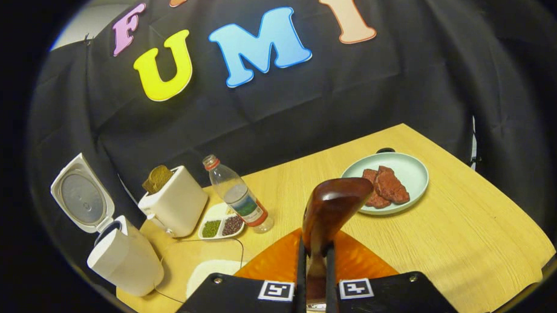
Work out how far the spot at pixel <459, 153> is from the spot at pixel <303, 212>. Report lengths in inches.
28.6 inches
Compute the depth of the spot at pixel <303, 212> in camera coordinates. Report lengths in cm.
42.0 centimetres
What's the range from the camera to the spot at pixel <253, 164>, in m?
0.834 metres
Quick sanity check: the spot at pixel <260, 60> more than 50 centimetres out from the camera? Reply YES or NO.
YES
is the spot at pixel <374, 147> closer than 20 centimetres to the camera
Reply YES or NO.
NO
